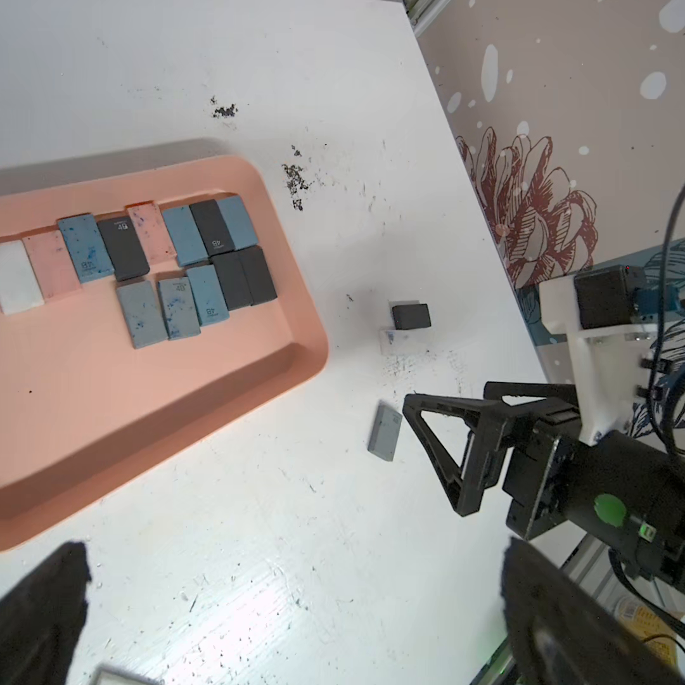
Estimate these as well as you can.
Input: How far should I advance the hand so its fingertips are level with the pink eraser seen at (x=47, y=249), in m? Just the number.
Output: 0.226
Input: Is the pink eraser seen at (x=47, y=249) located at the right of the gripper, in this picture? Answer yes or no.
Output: no
